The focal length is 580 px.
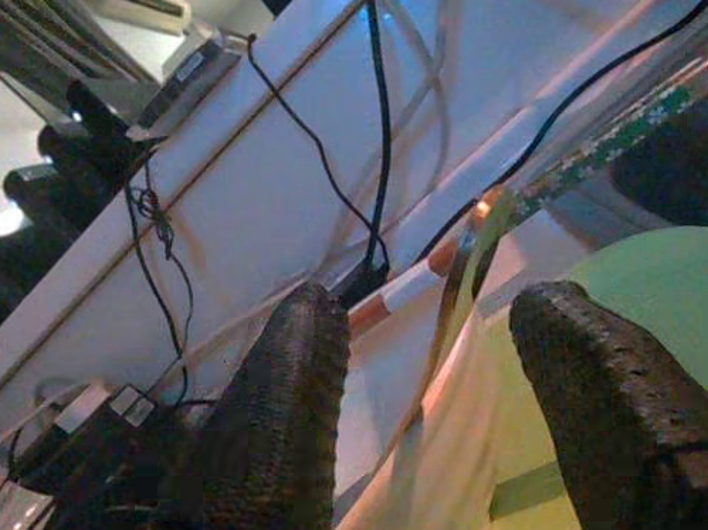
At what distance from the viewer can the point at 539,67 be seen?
0.482 meters

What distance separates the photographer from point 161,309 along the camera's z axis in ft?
1.892

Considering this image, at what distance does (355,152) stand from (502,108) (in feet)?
0.443

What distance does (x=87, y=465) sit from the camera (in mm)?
517

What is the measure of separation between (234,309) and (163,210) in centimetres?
11.6

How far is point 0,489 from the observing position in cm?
50.8

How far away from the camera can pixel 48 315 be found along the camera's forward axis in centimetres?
58.1

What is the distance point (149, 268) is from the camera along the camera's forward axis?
559 mm

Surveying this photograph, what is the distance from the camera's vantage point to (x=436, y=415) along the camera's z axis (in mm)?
121

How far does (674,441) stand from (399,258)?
47.3cm

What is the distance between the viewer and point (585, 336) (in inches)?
3.00

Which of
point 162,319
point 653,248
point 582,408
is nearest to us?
point 582,408

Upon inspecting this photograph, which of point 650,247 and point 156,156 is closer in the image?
point 650,247

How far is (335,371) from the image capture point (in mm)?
87

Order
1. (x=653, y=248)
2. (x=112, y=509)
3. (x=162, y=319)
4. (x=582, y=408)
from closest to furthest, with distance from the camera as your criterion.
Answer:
(x=582, y=408)
(x=653, y=248)
(x=112, y=509)
(x=162, y=319)

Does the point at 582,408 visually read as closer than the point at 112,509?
Yes

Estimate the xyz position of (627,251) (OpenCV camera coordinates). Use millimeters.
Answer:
(96, -5, 194)

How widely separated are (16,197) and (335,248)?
338mm

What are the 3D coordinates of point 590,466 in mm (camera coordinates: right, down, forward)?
(31, 26, 72)

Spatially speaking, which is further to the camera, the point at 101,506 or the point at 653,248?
the point at 101,506

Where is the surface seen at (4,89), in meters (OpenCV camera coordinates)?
(-0.665, -0.334, 1.136)

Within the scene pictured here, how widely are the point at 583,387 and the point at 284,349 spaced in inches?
1.61
